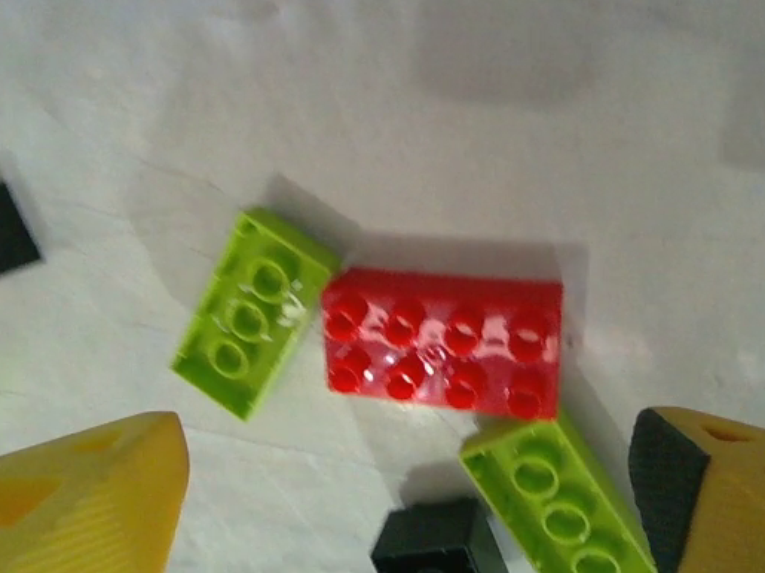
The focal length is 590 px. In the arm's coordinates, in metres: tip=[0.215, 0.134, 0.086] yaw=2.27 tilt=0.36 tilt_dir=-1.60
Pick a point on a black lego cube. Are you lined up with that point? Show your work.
Black lego cube: pixel (428, 539)
Spot straight below the gripper: (470, 311)
Gap right in the image ≈ -0.011 m
Gap up in the image ≈ -0.072 m
Image right, in the arm's axes = (cos(yaw), sin(yaw)) = (cos(2.27), sin(2.27)) = (-0.644, 0.765)
Image up, in the arm's axes = (-sin(yaw), cos(yaw)) = (-0.765, -0.644)
Move = gap right × image right + gap up × image up = -0.011 × (-0.644, 0.765) + (-0.072) × (-0.765, -0.644) = (0.062, 0.038) m
Target = tip + move = (0.215, 0.134) + (0.062, 0.038) = (0.277, 0.172) m
Length of the move = √(0.062² + 0.038²) = 0.073 m
Lined up (within 0.02 m)? 0.073 ≥ 0.02, so no
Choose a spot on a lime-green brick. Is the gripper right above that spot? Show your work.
Lime-green brick: pixel (274, 272)
Spot straight below the gripper: (470, 311)
Gap right in the image ≈ -0.061 m
Gap up in the image ≈ 0.003 m
Image right, in the arm's axes = (cos(yaw), sin(yaw)) = (cos(2.27), sin(2.27)) = (-0.644, 0.765)
Image up, in the arm's axes = (-sin(yaw), cos(yaw)) = (-0.765, -0.644)
Move = gap right × image right + gap up × image up = -0.061 × (-0.644, 0.765) + 0.003 × (-0.765, -0.644) = (0.037, -0.049) m
Target = tip + move = (0.215, 0.134) + (0.037, -0.049) = (0.252, 0.085) m
Length of the move = √(0.037² + (-0.049)²) = 0.061 m
Lined up (within 0.02 m)? 0.061 ≥ 0.02, so no
